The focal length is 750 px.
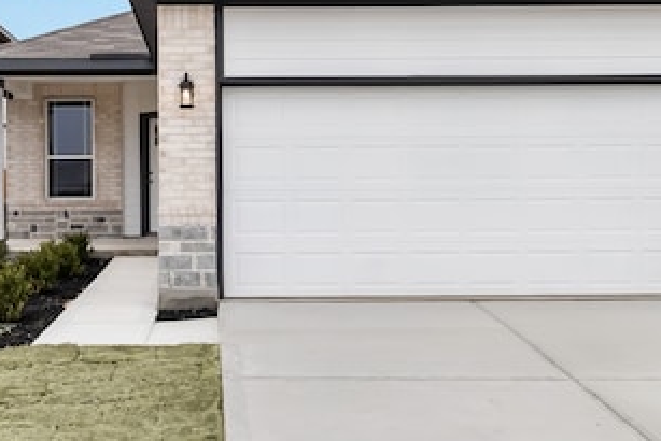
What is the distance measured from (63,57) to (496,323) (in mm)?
7938

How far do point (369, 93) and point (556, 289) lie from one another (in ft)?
9.40

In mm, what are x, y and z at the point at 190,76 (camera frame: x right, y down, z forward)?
(-1434, -1478, 7533)

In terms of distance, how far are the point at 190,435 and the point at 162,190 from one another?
3.64 m

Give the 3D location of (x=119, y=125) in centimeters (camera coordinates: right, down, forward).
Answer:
(-377, -170, 1320)

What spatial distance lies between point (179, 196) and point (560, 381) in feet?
13.3

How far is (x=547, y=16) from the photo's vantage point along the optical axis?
786 centimetres

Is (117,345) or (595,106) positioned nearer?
(117,345)

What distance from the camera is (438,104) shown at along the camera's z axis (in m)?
7.95

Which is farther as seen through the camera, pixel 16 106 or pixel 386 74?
pixel 16 106

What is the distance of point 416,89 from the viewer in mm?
7914

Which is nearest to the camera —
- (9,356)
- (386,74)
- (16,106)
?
(9,356)

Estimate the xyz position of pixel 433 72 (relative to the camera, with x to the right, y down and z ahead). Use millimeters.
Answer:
(1073, -1568, 7833)

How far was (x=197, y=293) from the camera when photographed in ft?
25.5

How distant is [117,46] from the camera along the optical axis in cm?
1184

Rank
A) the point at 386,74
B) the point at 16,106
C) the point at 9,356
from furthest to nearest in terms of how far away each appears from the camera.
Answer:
the point at 16,106 → the point at 386,74 → the point at 9,356

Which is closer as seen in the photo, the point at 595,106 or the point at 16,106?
the point at 595,106

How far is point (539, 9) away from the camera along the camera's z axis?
785 centimetres

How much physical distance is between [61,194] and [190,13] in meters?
7.03

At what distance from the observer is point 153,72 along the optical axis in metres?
11.3

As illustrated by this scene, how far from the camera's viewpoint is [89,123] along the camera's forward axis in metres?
13.3

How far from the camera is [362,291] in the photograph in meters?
8.04

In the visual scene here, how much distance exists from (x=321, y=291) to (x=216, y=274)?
1118mm
